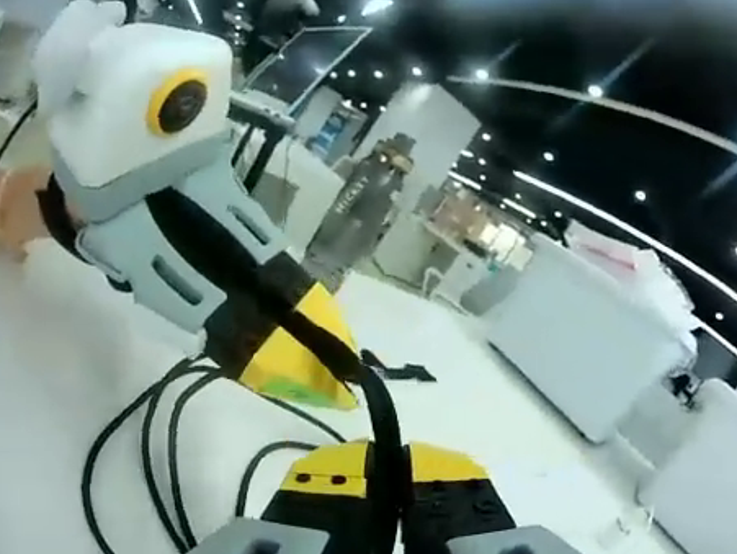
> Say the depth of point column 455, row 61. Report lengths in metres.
3.826 metres
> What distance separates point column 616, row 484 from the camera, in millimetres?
392 millimetres
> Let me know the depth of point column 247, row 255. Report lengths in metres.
0.144 metres
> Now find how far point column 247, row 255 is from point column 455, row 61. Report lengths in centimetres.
479.9 centimetres
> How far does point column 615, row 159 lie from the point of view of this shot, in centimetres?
326.0 centimetres
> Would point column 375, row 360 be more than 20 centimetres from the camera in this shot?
yes
